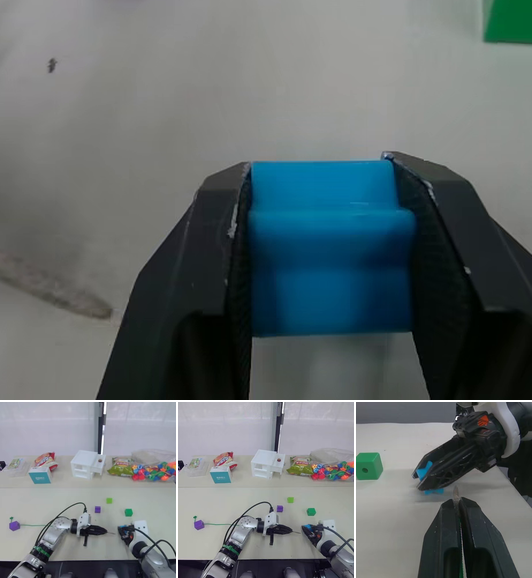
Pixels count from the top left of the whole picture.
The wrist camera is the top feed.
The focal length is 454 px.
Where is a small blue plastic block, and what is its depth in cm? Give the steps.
Location: (331, 248)
Edges: (330, 162), (334, 333)
Span in pixels = √((334 - 330)² + (333 - 162)²) = 171 px
Physical span ≈ 3.1 cm
Depth = focal length × physical span / span in pixels = 454 × 3.1 / 171 = 8.2 cm
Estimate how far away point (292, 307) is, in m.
0.077
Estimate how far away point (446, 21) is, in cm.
14.4
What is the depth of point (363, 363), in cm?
9.0
